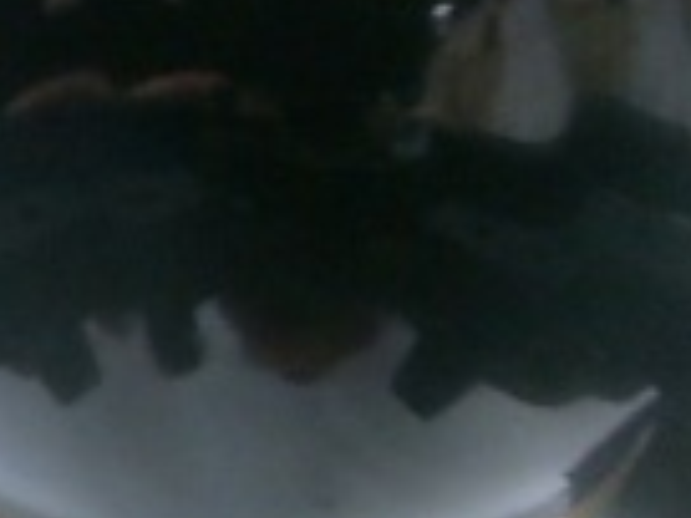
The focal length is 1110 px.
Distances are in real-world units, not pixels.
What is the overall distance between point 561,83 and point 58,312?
25 millimetres

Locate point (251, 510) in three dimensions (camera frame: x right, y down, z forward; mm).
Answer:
(-5, 13, 61)

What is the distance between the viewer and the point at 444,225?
5.2 cm

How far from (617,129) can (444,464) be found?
0.80 inches

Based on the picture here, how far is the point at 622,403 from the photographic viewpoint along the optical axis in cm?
6.4

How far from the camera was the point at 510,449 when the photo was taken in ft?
0.206

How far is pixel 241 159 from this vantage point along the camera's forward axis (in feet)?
0.160

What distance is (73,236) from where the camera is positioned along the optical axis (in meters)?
0.050

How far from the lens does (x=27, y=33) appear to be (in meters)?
0.046

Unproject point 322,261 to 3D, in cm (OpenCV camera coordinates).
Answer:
(-0.1, 0.0, 5.2)

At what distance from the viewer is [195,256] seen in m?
0.051

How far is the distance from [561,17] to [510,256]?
11mm

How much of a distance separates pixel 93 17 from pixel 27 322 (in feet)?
0.053

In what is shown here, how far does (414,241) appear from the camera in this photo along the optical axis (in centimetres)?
5.2

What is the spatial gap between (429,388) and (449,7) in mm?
20

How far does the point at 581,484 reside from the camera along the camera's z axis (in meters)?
0.070

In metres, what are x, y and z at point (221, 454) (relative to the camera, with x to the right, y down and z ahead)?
(-0.007, 0.010, 0.058)
